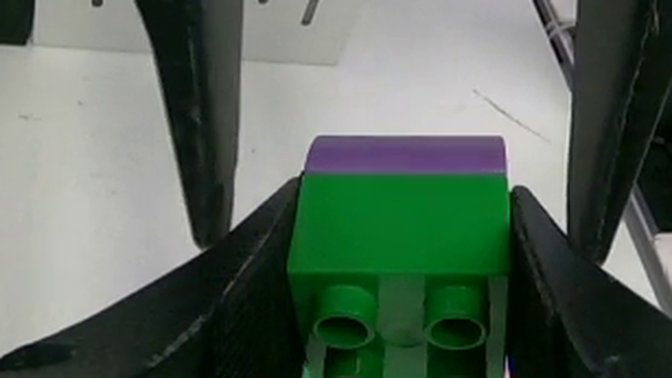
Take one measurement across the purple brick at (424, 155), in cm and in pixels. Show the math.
Actual size: about 3.1 cm
Opposite edges: (309, 155), (504, 155)
Size in pixels = 504 - 309 = 195 px
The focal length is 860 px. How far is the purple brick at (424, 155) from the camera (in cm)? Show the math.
Depth = focal length * actual size / size in pixels = 860 * 3.1 / 195 = 13.7 cm
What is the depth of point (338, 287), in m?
0.119
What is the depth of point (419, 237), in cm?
12.2
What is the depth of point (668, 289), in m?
0.548
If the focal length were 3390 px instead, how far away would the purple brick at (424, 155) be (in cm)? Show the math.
Depth = focal length * actual size / size in pixels = 3390 * 3.1 / 195 = 53.9 cm
